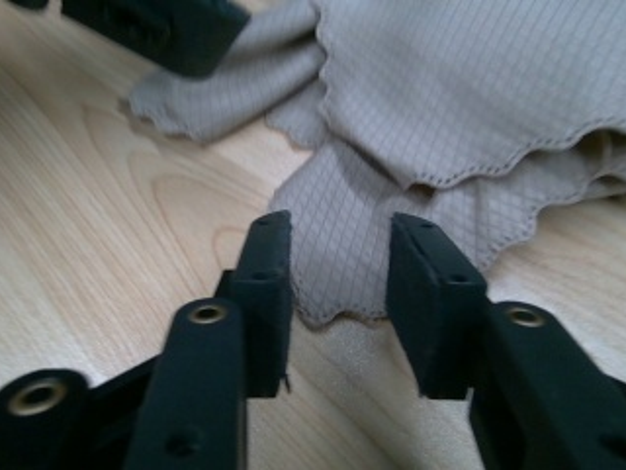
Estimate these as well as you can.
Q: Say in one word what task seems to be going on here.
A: Folding
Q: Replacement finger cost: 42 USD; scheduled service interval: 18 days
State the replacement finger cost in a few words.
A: 42 USD
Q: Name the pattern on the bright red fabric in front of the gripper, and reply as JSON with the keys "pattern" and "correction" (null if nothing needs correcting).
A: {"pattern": "grid of thin lines", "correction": "the fabric is greyish beige, not bright red"}
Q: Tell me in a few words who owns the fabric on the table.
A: Can't tell from the photo.
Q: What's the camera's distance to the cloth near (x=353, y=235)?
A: 11.0 cm
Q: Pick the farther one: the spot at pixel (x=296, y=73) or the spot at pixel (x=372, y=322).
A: The spot at pixel (x=296, y=73)
